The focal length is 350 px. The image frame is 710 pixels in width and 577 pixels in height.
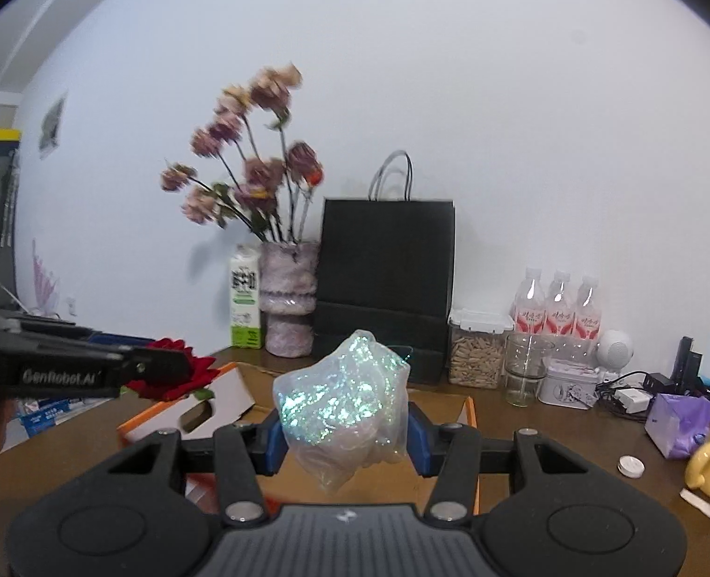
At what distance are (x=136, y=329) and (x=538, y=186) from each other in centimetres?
128.6

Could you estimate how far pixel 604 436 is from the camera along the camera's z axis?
39.8cm

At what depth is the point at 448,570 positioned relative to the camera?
37 mm

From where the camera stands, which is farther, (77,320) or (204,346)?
(77,320)

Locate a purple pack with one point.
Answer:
[680,419]

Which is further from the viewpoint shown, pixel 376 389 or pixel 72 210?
pixel 72 210

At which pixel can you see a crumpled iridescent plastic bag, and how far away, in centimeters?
[343,401], 11.6 centimeters

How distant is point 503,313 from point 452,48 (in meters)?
0.600

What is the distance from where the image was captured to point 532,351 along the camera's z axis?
0.557m

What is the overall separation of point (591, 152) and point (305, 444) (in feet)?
2.489

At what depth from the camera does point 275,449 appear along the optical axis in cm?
9.5

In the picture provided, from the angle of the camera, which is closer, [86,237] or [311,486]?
[311,486]

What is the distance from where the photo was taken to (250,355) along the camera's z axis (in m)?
0.725

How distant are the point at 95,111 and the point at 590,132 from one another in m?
1.770

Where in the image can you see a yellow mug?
[708,462]

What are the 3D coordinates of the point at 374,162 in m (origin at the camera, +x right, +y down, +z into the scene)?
(0.043, -0.275, 0.723)

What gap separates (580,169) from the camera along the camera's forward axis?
22.55 inches

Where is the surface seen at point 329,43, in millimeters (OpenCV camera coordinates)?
(-58, -622, 718)

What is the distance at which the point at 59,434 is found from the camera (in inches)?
12.89

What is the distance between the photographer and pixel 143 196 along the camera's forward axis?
98.6 cm
